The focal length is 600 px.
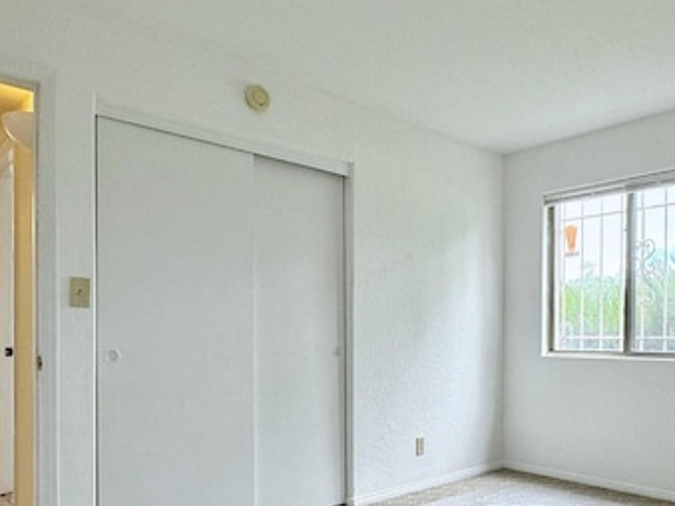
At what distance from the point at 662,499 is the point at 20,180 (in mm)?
4164

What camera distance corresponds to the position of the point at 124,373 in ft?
9.14

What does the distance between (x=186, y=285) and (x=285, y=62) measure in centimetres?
129

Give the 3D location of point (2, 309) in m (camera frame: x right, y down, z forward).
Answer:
(-2.16, 0.40, 4.08)

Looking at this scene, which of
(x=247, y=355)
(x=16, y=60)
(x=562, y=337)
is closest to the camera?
(x=16, y=60)

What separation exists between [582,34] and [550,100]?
79cm

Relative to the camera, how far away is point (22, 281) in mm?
3249

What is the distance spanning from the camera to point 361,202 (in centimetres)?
378

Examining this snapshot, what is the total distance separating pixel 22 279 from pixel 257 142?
4.61 feet

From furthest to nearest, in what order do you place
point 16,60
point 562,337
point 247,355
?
point 562,337 > point 247,355 > point 16,60

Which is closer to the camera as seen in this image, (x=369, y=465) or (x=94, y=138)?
(x=94, y=138)

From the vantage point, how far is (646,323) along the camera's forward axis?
3838 mm

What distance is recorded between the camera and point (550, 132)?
4256 mm

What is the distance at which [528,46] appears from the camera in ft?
10.0

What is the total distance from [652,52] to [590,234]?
1.49m

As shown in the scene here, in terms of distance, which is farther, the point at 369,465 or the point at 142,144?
the point at 369,465

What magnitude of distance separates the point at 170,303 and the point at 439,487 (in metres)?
2.24

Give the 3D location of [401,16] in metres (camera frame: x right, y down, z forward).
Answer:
(0.30, -1.02, 2.84)

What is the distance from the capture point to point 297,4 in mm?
2783

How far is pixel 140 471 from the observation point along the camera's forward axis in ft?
9.06

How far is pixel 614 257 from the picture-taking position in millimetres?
4078

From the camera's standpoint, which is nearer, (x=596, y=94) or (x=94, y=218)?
(x=94, y=218)

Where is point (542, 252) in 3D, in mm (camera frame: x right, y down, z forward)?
(1541, 10, 4418)
